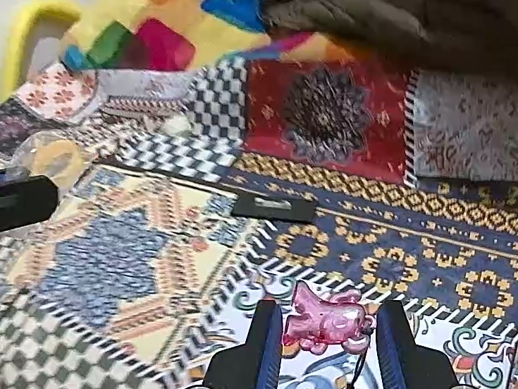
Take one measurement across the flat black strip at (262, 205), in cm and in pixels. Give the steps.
Physical size ~ 7.3 cm
Edges: (233, 202), (315, 211)
Size in the image = sqrt((315 - 233)**2 + (211 - 202)**2) = 82 px
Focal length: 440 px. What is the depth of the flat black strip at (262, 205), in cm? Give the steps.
Distance from the camera = focal length * physical size / size in the image = 440 * 7.3 / 82 = 39.2 cm
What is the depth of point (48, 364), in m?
0.271
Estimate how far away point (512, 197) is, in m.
0.387
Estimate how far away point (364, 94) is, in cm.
45.2
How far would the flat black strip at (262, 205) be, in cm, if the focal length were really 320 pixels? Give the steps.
Distance from the camera = focal length * physical size / size in the image = 320 * 7.3 / 82 = 28.5 cm
